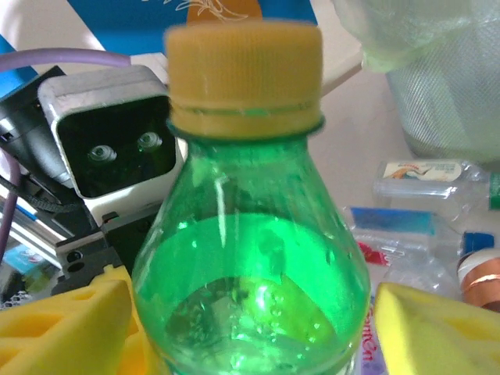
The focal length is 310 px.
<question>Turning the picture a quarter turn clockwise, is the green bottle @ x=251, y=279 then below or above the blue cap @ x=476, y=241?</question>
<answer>above</answer>
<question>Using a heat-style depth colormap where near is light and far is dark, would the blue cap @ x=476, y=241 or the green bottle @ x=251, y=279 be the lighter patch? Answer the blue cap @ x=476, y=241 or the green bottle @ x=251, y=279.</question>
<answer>the green bottle</answer>
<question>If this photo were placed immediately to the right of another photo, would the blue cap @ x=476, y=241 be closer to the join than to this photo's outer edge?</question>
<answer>no</answer>
